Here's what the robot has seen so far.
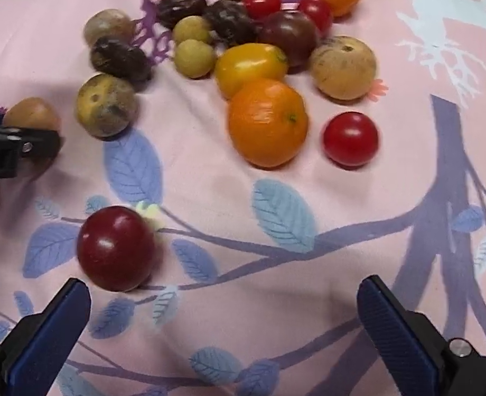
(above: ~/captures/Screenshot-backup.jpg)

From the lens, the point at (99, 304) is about 6 inches away.
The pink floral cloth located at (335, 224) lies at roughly 6 inches from the camera.
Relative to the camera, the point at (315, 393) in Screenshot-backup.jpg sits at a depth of 5 inches.
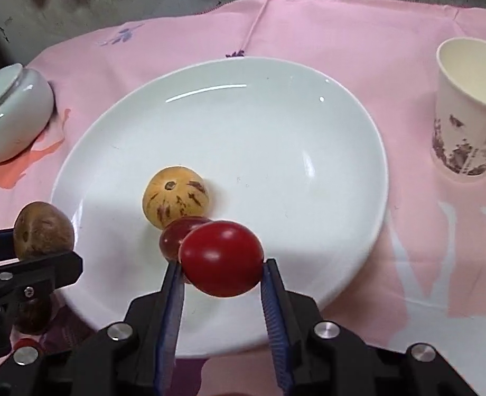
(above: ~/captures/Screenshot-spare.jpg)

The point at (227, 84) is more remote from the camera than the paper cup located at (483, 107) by 6 inches.
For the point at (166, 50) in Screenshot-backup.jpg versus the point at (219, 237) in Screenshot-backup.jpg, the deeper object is the point at (166, 50) in Screenshot-backup.jpg.
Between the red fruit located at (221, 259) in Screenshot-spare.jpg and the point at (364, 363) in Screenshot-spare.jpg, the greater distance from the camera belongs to the red fruit located at (221, 259) in Screenshot-spare.jpg.
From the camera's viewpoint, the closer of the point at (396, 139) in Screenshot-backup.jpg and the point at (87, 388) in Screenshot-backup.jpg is the point at (87, 388) in Screenshot-backup.jpg.
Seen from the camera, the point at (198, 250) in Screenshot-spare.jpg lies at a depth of 5 inches.
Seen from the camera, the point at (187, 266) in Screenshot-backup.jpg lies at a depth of 6 inches.
